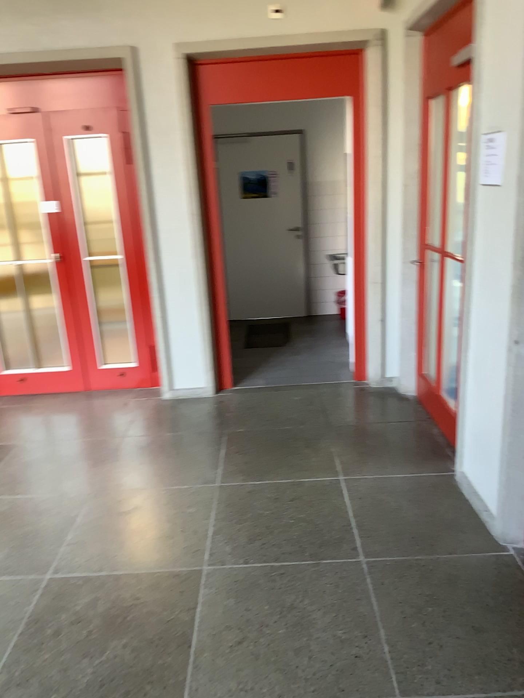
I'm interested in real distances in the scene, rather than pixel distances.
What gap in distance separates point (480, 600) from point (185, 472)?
5.58ft

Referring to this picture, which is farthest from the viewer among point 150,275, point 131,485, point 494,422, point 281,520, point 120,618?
point 150,275

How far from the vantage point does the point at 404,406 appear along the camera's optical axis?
4.05m

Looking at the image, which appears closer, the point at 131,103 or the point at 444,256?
the point at 444,256

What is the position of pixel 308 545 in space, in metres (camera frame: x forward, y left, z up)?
(2.58, -0.21, -0.91)

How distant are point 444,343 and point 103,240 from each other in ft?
8.56

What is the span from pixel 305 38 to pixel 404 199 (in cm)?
121

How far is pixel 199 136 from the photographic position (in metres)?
4.11

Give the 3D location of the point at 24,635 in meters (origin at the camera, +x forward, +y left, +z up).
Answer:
(2.16, 0.88, -1.10)

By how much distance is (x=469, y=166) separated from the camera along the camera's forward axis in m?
2.54

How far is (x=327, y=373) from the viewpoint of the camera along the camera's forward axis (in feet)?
15.9

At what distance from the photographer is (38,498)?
10.2 feet

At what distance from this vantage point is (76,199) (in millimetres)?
4305

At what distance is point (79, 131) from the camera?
13.6 feet

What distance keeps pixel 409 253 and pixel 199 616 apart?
2557 millimetres

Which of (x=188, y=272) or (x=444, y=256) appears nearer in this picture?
(x=444, y=256)

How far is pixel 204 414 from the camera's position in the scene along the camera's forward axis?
162 inches

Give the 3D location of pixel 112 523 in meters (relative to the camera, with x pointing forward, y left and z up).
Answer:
(2.84, 0.73, -0.89)

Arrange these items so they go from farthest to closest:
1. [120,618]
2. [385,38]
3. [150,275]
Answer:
[150,275]
[385,38]
[120,618]

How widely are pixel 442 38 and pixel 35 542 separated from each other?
3216 mm

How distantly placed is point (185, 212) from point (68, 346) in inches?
57.5

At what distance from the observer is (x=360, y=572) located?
7.81ft

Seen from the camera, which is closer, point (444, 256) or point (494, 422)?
point (494, 422)
